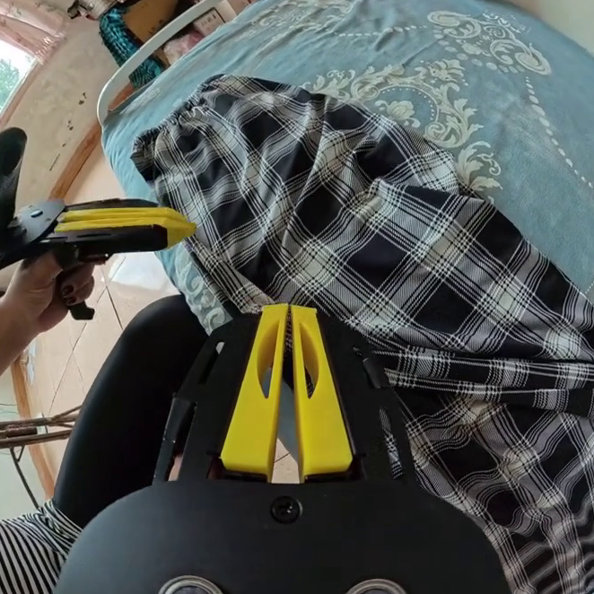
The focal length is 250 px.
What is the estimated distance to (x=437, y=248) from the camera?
184 millimetres

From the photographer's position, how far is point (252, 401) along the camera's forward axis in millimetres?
71

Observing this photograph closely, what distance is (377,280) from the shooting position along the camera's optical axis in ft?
0.672

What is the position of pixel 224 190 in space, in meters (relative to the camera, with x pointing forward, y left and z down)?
(0.268, 0.082, -0.123)

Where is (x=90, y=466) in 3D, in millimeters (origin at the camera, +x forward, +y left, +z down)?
(170, 220, 176)

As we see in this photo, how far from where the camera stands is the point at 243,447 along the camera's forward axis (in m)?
0.058

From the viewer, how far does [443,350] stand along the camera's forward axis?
0.179 m

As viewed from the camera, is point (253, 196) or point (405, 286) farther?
point (253, 196)

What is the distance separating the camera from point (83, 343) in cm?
116.6

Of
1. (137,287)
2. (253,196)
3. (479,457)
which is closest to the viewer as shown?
(479,457)

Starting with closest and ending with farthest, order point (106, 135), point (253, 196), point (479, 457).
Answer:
point (479, 457)
point (253, 196)
point (106, 135)

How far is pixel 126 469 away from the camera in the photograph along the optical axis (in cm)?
18.8

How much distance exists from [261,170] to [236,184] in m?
0.034

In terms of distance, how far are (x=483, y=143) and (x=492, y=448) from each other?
295mm

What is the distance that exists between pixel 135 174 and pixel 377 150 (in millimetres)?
390

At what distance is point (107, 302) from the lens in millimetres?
1123

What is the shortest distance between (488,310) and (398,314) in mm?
77

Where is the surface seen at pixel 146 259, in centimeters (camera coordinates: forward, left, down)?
(105.4, 70.9, -18.6)

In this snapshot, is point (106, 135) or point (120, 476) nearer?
point (120, 476)

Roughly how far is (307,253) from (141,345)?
20.7cm

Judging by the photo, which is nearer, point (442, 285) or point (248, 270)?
point (442, 285)

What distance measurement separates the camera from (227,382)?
0.249ft

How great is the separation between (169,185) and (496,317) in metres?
0.389
